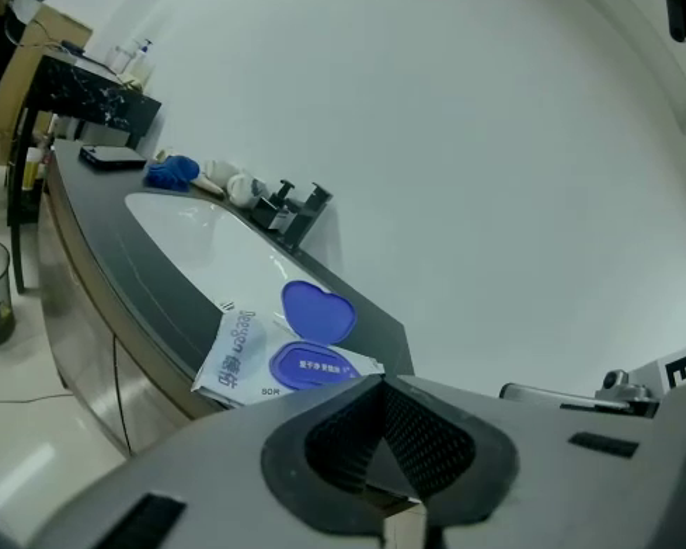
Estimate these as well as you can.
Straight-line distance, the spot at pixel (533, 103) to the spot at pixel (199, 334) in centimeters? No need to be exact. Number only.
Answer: 91
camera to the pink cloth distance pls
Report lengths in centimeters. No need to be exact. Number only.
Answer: No pink cloth in this image
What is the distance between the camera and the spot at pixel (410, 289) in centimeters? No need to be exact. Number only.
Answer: 56
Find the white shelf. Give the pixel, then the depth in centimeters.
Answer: No white shelf visible
